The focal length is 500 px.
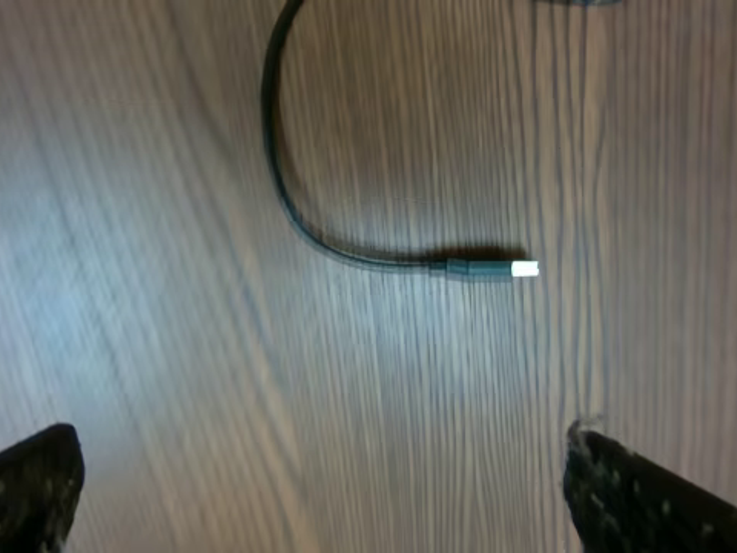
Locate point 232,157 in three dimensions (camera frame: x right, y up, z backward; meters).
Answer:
(-0.062, 0.054, -0.221)

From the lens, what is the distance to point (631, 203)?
9.41 inches

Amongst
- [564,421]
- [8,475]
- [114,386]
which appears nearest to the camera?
[8,475]

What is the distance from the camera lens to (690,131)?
23.1cm

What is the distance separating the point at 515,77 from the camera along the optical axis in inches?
8.61

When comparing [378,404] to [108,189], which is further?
[378,404]

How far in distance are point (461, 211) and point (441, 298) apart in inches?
1.70

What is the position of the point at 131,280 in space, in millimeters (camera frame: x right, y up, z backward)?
(-116, -2, -234)

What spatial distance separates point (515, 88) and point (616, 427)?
0.183m

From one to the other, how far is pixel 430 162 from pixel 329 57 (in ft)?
0.207

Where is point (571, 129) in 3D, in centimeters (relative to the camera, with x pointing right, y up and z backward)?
(8.9, 6.5, -22.7)

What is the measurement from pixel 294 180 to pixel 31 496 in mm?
170

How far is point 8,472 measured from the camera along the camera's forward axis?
7.0 cm

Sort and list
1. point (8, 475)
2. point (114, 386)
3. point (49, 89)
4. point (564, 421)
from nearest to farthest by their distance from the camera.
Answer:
point (8, 475) < point (49, 89) < point (114, 386) < point (564, 421)

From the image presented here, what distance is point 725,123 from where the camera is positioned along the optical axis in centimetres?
23.1

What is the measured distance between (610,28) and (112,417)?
0.985 ft

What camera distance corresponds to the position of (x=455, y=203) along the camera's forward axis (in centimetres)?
23.4

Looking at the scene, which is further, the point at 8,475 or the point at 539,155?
the point at 539,155

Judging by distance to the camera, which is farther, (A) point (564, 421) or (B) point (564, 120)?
(A) point (564, 421)

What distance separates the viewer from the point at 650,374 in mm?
265

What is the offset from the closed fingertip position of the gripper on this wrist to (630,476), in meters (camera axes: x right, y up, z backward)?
(0.048, 0.003, 0.016)

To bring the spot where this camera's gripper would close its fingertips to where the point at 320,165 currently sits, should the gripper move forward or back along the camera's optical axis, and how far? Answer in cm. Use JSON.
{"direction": "forward", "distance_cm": 13.0}

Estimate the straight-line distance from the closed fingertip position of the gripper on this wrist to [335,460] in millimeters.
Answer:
187

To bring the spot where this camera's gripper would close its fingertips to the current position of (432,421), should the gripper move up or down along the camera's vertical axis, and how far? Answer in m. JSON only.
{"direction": "down", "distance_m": 0.043}

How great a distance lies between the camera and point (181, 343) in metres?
0.245

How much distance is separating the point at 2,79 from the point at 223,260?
124 mm

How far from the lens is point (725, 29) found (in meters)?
0.219
